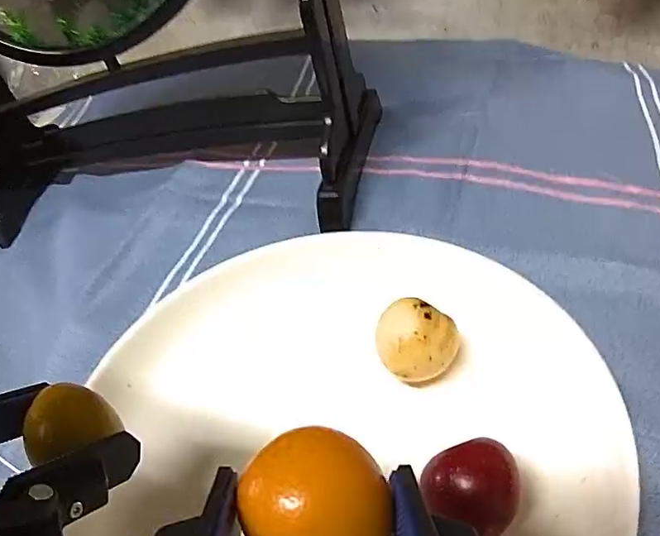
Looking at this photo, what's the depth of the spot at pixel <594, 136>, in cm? 31.6 cm
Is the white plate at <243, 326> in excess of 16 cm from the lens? Yes
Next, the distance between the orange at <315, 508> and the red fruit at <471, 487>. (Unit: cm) 9.1 cm
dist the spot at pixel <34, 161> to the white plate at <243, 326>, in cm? 34.4 cm
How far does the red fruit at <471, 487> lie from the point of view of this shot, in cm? 16.2 cm
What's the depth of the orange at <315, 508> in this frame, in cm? 9.3 cm
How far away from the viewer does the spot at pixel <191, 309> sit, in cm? 26.6 cm
